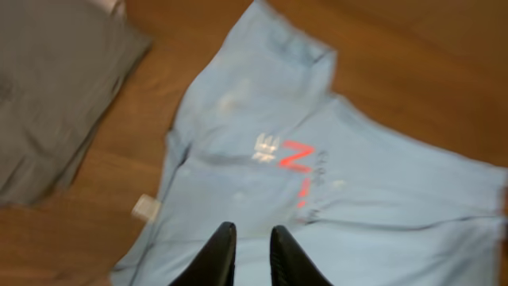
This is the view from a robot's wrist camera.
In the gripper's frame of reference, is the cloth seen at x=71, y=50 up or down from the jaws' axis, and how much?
1.5 in up
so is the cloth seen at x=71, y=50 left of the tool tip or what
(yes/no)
yes
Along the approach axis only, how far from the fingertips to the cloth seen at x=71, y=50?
around 9.8 in
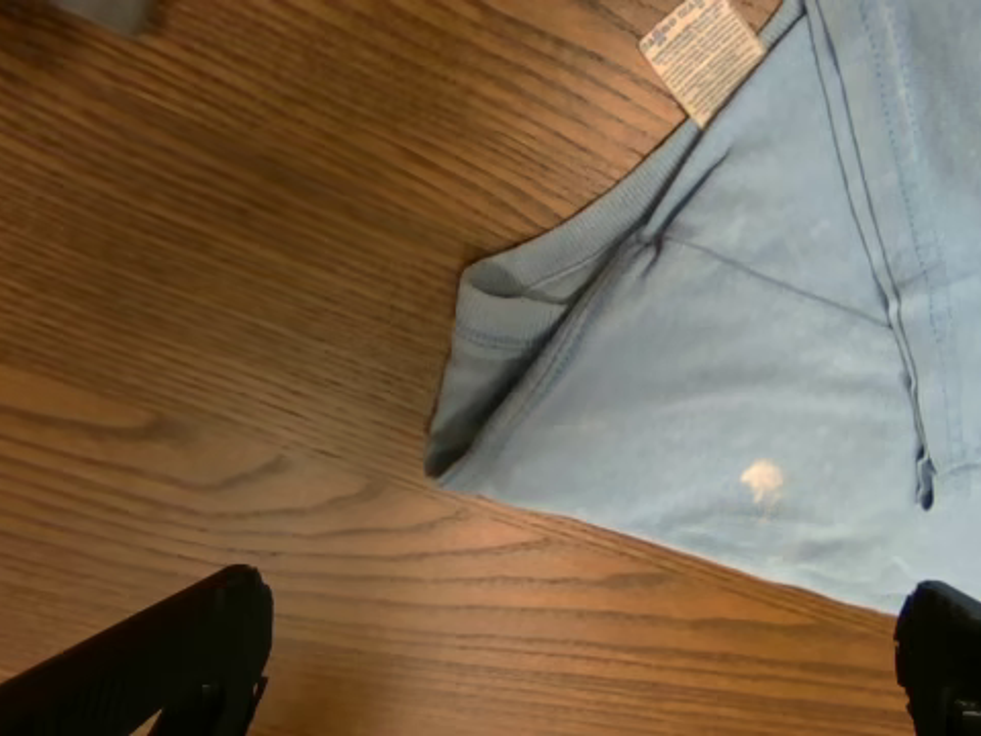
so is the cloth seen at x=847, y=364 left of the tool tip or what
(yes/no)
no
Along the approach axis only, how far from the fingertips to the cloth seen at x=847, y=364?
around 5.0 in
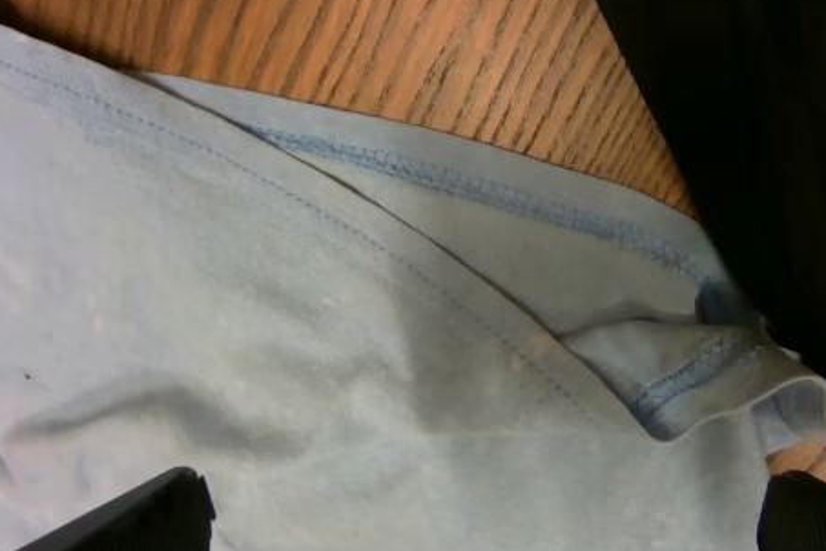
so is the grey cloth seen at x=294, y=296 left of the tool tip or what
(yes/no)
yes
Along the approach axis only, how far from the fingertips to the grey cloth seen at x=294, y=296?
around 3.2 in
